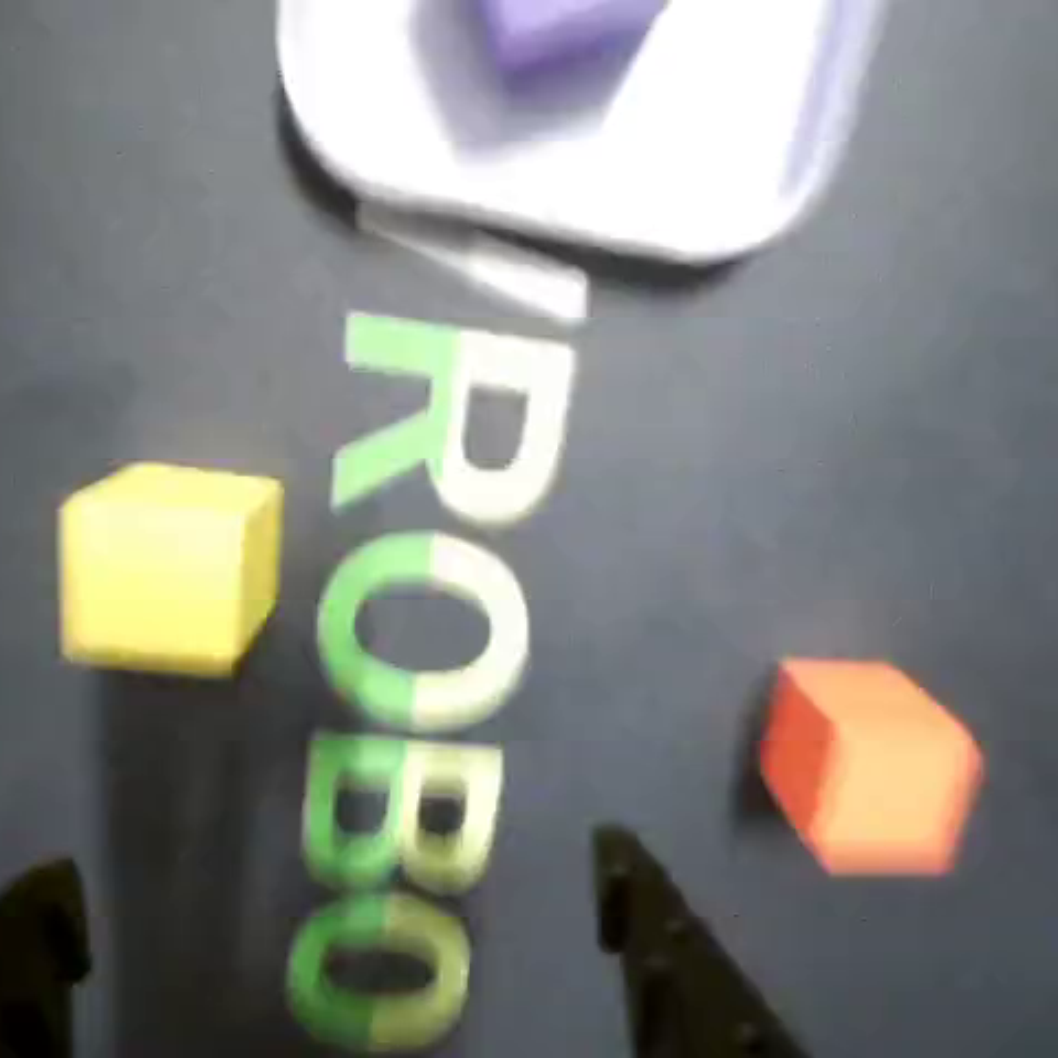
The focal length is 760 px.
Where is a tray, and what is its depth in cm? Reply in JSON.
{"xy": [717, 199], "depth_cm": 12.1}
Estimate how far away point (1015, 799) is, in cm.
16.4
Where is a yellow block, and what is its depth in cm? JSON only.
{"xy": [166, 563], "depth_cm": 11.2}
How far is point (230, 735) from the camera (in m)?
0.15
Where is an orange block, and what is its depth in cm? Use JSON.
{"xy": [867, 765], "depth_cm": 12.7}
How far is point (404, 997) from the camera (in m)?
0.17
